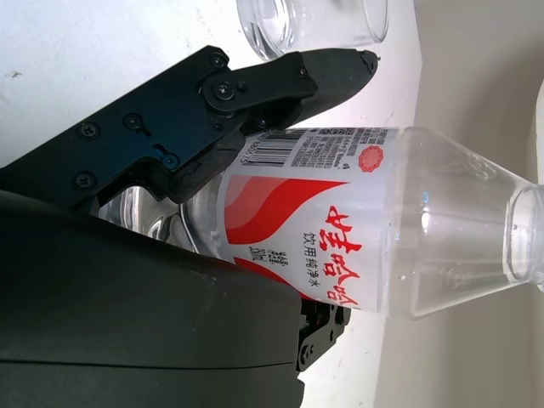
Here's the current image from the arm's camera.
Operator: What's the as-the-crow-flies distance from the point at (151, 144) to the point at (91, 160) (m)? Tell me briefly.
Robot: The distance of the point at (151, 144) from the point at (91, 160) is about 0.013 m.
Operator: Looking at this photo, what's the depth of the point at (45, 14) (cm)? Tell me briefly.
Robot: In this image, the depth of the point at (45, 14) is roughly 12.1 cm.
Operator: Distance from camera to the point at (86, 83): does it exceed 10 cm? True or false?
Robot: true
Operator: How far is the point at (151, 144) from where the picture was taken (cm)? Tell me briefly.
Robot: The camera sees the point at (151, 144) at a depth of 7.4 cm.
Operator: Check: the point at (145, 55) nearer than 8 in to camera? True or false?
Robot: true
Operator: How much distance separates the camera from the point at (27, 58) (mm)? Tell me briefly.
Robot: The point at (27, 58) has a depth from the camera of 117 mm.
